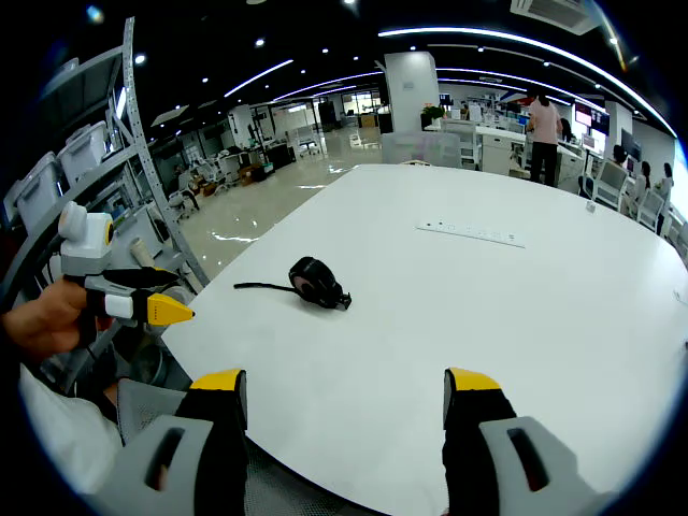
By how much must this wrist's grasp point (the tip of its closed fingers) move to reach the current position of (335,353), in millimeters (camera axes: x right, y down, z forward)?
(-23, 74, 207)

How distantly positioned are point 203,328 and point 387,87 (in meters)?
6.063

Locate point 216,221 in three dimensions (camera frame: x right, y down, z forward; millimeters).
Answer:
(-2073, -678, 3112)

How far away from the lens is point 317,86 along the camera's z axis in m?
4.768

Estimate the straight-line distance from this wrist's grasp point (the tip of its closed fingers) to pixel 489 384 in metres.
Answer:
0.085

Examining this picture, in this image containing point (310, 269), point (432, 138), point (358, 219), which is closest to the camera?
point (310, 269)

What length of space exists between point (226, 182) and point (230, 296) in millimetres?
5116

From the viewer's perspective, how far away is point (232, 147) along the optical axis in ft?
14.600

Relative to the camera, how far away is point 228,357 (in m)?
0.345

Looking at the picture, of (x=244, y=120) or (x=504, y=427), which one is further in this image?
(x=244, y=120)

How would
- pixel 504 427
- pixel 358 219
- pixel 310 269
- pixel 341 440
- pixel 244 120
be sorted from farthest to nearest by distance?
pixel 244 120
pixel 358 219
pixel 310 269
pixel 341 440
pixel 504 427

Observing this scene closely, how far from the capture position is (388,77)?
13.508 feet

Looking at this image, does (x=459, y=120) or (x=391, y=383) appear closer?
(x=391, y=383)

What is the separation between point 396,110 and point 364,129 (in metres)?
1.115

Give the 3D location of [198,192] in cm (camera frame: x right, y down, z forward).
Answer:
(-370.9, -178.4, 454.1)

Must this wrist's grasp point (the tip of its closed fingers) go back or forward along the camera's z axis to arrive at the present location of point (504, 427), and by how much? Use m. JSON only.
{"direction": "back", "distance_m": 0.059}

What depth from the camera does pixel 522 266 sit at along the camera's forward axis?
0.393m

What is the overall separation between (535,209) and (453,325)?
0.599 metres

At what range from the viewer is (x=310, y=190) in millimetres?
3311

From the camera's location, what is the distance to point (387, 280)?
43.9 centimetres

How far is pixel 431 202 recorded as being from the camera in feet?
2.199

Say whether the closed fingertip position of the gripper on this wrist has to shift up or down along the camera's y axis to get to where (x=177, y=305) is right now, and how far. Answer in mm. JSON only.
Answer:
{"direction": "up", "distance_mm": 21}

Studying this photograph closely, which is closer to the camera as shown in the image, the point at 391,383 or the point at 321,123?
the point at 391,383

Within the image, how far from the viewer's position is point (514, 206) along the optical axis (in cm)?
58.9

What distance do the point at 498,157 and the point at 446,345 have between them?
10.128 ft

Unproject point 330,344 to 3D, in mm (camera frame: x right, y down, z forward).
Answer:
(-28, 126, 346)

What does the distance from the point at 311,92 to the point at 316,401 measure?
6.807 meters
